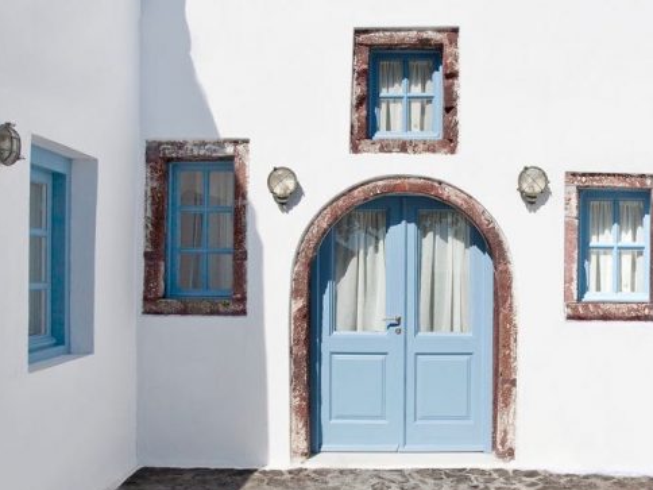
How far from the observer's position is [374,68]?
17.9ft

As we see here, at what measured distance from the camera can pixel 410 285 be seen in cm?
546

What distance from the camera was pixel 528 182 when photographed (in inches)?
196

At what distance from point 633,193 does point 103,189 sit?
390 centimetres

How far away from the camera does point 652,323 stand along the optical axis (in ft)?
16.4

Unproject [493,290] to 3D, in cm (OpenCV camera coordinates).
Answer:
(132, 36, 537)

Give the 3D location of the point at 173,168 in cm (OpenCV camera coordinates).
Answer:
(-118, -61, 561)

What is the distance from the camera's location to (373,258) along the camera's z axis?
5566 millimetres

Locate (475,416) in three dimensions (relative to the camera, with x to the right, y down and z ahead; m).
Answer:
(1.18, 1.36, 5.41)

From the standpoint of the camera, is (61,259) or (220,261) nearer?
(61,259)

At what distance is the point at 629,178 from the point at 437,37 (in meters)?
1.81

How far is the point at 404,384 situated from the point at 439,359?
34cm

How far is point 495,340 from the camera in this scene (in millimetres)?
5335

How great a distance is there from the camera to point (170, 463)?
5482 mm

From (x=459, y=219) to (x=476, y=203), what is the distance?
354 mm

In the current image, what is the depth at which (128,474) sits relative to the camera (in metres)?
5.34

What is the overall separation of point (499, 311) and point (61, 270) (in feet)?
10.1

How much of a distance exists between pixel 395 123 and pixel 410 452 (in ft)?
8.55

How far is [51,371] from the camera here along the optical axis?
4.29m
